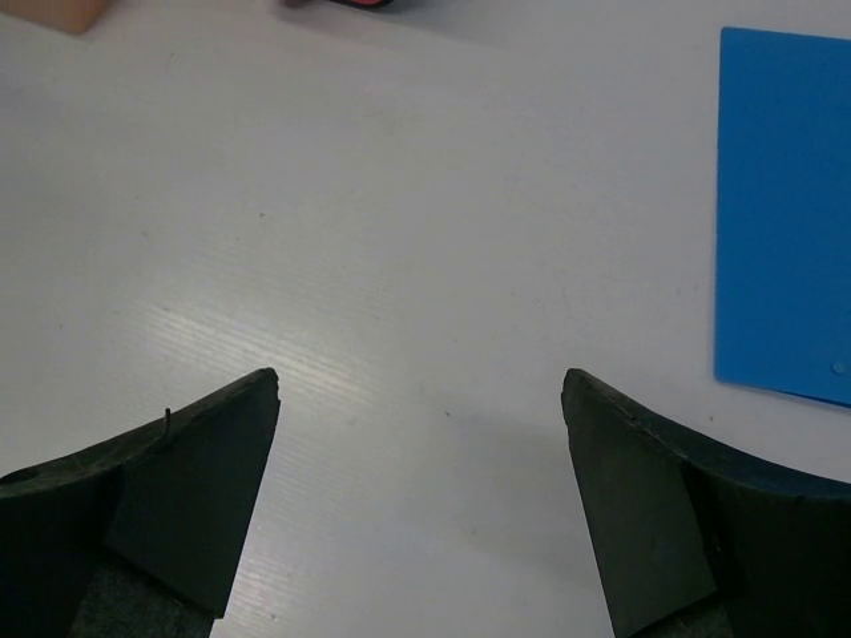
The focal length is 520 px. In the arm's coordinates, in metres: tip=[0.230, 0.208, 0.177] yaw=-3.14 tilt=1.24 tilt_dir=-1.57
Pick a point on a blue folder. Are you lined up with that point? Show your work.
Blue folder: pixel (785, 112)
Spot straight below the gripper: (423, 449)
Offset right in the picture ≈ 0.279 m
Offset up in the picture ≈ 0.260 m
Picture right, in the arm's axes = (cos(yaw), sin(yaw)) = (cos(-3.14), sin(-3.14)) = (-1.000, -0.002)
Picture up, in the arm's axes = (-sin(yaw), cos(yaw)) = (0.002, -1.000)
Move = offset right · picture right + offset up · picture up = 0.279 · (-1.000, -0.002) + 0.260 · (0.002, -1.000) = (-0.278, -0.261) m
New position = tip + move = (0.230, 0.208) + (-0.278, -0.261) = (-0.048, -0.053) m
Length of the move = √((-0.278)² + (-0.261)²) = 0.381 m
Lined up (within 0.02 m)? 0.381 ≥ 0.02, so no
